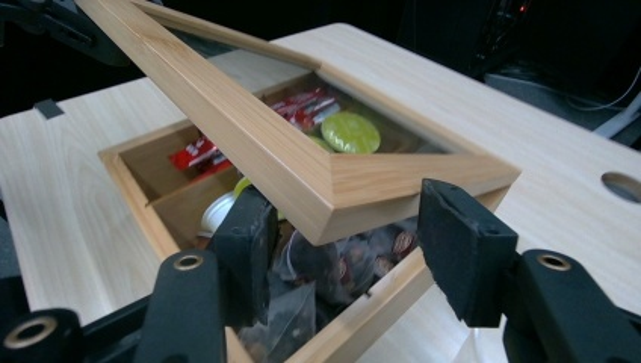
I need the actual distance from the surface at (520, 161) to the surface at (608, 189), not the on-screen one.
9.1 centimeters or so.
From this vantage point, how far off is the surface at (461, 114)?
Depth: 45.3 centimeters.
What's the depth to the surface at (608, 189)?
Roughly 36.0 centimeters from the viewpoint.
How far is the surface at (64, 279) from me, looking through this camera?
I'd say 26.0 centimeters.
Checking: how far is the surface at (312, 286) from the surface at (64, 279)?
Looks like 21.5 centimeters.
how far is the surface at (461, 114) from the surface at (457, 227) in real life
Best guess: 42.5 centimeters.
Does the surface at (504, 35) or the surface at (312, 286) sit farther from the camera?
My answer is the surface at (504, 35).
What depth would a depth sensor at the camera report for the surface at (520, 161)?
The camera is 38.8 centimeters from the surface at (520, 161).
